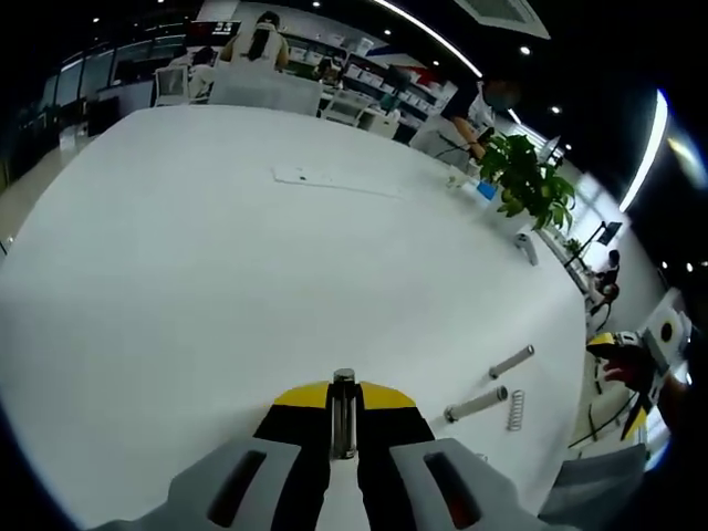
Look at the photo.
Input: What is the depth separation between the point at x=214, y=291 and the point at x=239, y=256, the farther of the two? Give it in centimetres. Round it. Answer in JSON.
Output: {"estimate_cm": 3}
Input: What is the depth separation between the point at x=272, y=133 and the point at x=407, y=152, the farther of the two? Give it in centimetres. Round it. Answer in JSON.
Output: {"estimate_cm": 47}
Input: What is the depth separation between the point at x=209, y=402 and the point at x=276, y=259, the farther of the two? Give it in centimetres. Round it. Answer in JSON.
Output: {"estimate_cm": 10}
